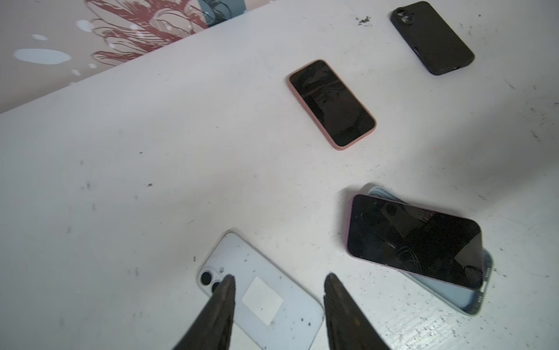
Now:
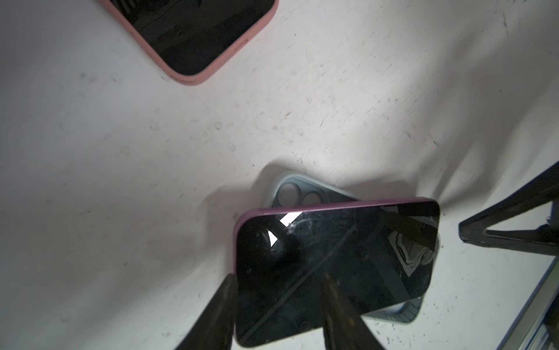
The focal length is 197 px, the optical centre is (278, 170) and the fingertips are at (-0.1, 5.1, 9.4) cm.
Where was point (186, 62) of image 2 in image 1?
[339, 142]
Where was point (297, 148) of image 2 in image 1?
[381, 180]
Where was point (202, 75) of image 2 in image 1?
[344, 147]
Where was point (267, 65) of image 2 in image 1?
[369, 146]
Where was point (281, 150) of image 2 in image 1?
[373, 179]
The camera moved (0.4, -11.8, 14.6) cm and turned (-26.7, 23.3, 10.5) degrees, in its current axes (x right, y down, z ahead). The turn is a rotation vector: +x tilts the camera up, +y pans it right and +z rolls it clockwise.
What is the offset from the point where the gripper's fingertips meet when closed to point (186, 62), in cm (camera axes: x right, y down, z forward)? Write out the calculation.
Match in image 1: (339, 142)
Lens distortion: small
Without the rotation = (339, 142) rotated by (26.7, -23.3, -10.5) degrees = (243, 30)
Shift in x = 243 - 186 = 57 px
Pixels from centre = 243 - 278 = -35 px
Depth = (focal length · move right - pixels from centre · move ahead) / shift = (197 · 0.4 - (-35) · 14.6) / 57 = (78.8 - (-511)) / 57 = 589.8 / 57 = 10.3 cm
Right of the camera ≈ -4.9 cm
Down from the camera ≈ -5.2 cm
From the fingertips = (right, down, depth) - fingertips = (-4.9, -5.2, 10.3) - (-0.1, 5.1, 9.4) = (-4.8, -10.3, 0.9) cm
If I closed now, would that point be between the fingertips? no
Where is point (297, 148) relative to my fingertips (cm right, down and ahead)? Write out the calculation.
Match in image 1: (381, 180)
Lens distortion: small
Without the rotation = (381, 180) rotated by (26.7, -23.3, -10.5) degrees = (289, 75)
Shift in y = 75 - 148 = -73 px
Pixels from centre = 75 - 170 = -95 px
Depth = (focal length · move down - pixels from centre · move ahead) / shift = (197 · (-11.8) - (-95) · 14.6) / (-73) = (-2324.6 - (-1387)) / (-73) = -937.6 / (-73) = 12.8 cm
Right of the camera = (x - centre x) · depth / focal length = (297 - 278) · 12.8 / 197 = 1.2 cm
Down from the camera = (y - centre y) · depth / focal length = (148 - 170) · 12.8 / 197 = -1.4 cm
From the fingertips = (right, down, depth) - fingertips = (1.2, -1.4, 12.8) - (-0.1, 5.1, 9.4) = (1.3, -6.5, 3.4) cm
If I closed now, would that point be between the fingertips? no
